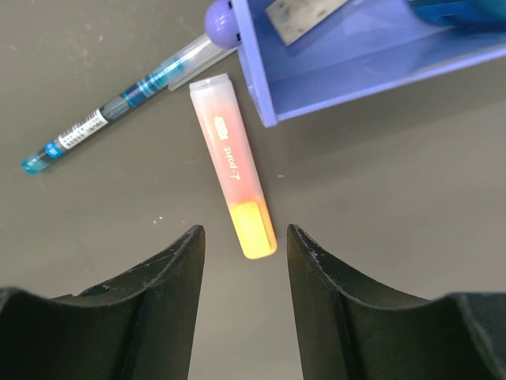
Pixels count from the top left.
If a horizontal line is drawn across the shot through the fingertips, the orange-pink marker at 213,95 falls above it.
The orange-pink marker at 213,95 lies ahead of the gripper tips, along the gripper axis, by 2.6in.
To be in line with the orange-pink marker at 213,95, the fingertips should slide 0.7in to the left.
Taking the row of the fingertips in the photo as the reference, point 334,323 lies below it.
